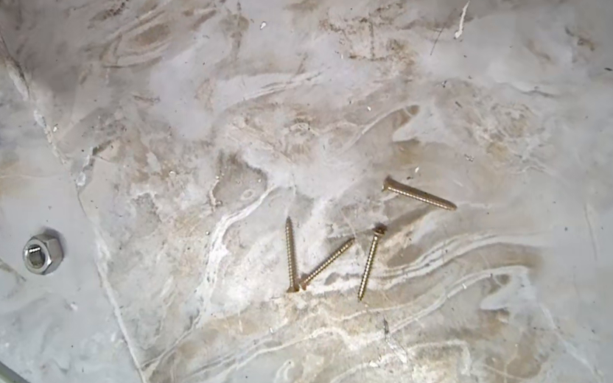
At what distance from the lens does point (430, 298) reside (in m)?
0.27

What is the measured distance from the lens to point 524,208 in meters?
0.25

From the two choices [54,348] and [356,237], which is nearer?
[356,237]

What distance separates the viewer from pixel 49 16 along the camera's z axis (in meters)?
0.32

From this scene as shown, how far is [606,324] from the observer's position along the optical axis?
24.4cm

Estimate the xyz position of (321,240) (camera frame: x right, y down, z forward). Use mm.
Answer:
(9, 25, 284)

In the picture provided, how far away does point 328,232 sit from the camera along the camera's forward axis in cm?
28.2

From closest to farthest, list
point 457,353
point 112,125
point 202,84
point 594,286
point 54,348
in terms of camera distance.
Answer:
point 594,286
point 457,353
point 202,84
point 112,125
point 54,348

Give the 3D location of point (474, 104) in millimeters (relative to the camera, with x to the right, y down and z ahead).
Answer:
(88, -43, 250)

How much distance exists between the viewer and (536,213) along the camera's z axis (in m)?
0.25

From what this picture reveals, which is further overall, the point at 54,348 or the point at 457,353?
the point at 54,348

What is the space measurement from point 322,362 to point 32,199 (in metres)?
0.21

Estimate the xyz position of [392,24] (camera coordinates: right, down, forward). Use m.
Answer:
(0.046, -0.084, 0.257)

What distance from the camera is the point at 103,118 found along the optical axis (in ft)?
1.05

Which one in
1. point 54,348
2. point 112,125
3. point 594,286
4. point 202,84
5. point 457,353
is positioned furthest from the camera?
point 54,348

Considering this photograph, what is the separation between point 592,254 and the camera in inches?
9.52

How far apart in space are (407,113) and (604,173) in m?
0.10

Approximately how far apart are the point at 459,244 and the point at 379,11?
0.407ft

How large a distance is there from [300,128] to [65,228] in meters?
0.17

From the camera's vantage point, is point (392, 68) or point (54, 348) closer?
point (392, 68)

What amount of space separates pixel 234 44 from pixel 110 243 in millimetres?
143

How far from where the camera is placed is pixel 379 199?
0.889 feet

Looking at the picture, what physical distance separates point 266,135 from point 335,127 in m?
0.04
